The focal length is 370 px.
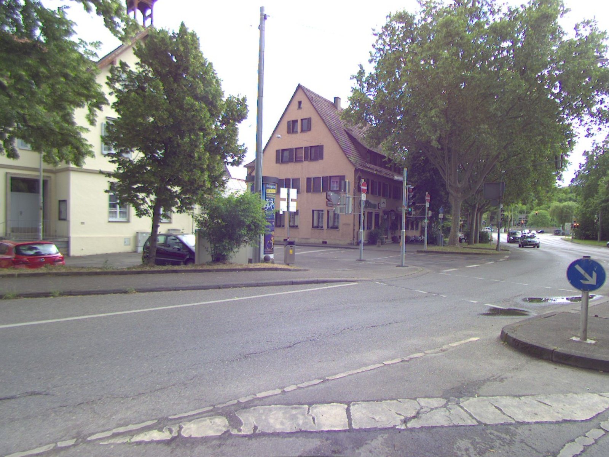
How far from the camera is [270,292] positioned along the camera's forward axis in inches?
333

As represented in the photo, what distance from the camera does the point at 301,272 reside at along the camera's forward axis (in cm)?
1102

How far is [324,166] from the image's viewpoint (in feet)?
111

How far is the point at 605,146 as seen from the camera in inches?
2779

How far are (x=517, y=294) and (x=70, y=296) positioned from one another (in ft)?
32.7

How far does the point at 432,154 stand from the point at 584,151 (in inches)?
2396

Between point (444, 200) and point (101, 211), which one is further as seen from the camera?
point (444, 200)

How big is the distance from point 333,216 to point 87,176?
2371 centimetres

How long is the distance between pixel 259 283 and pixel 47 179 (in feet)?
61.3

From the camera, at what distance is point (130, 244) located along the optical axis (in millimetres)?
23043

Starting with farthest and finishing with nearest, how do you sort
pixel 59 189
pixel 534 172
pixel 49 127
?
pixel 534 172 > pixel 59 189 > pixel 49 127

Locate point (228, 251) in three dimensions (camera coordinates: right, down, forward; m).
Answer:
(-2.83, 0.85, 14.10)

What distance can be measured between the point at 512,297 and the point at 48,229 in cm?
2385

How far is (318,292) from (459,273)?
6.70 meters

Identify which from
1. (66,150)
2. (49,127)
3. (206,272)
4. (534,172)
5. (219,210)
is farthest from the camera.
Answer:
(534,172)

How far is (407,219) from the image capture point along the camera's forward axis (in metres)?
44.3

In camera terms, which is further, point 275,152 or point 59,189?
point 275,152

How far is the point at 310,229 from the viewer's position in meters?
34.7

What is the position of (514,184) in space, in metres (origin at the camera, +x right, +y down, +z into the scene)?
(24.84, -5.02, 43.67)

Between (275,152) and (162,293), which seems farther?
(275,152)

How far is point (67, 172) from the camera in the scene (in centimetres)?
2052

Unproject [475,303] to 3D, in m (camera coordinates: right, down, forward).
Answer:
(3.61, 1.52, 7.81)

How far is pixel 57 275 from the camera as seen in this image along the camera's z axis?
8913 millimetres
